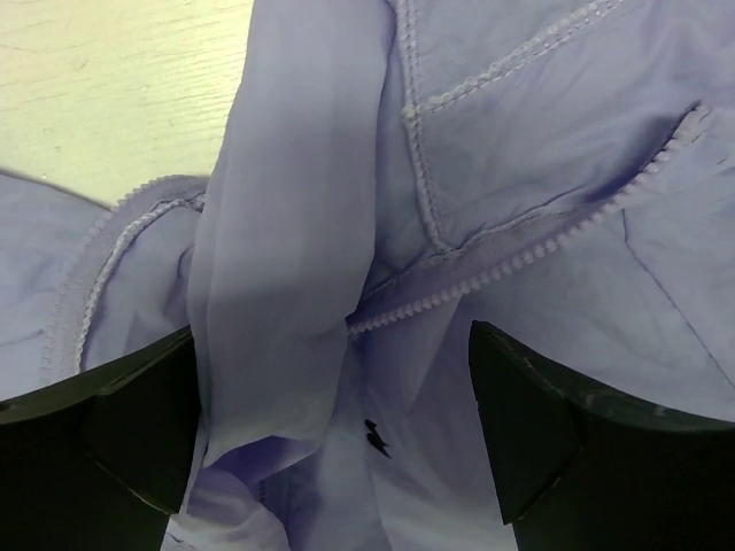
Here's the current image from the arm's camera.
(1) The point at column 145, row 476: less than 0.049 meters from camera?
(A) No
(B) Yes
Solution: (A)
(2) Depth estimate for the point at column 517, row 465, please.
(A) 0.403 meters
(B) 0.104 meters
(C) 0.205 meters
(D) 0.053 meters
Solution: (B)
(3) Work out how far the point at column 629, row 91 is from the camera's viewpoint.
(A) 0.081 meters
(B) 0.286 meters
(C) 0.535 meters
(D) 0.152 meters
Solution: (D)
(4) Measure the point at column 85, row 310 to the point at column 688, row 144, straight line.
(A) 0.315 meters
(B) 0.214 meters
Solution: (B)
(5) Let me know the depth of the point at column 210, row 127.
(A) 0.187 meters
(B) 0.089 meters
(C) 0.043 meters
(D) 0.020 meters
Solution: (A)
(6) How far off is the point at column 85, row 310 from whoever took this picture?
(A) 0.089 meters
(B) 0.459 meters
(C) 0.153 meters
(D) 0.265 meters
Solution: (C)
(7) what is distance of the point at column 688, row 144 to the camera
(A) 0.152 meters
(B) 0.077 meters
Solution: (A)
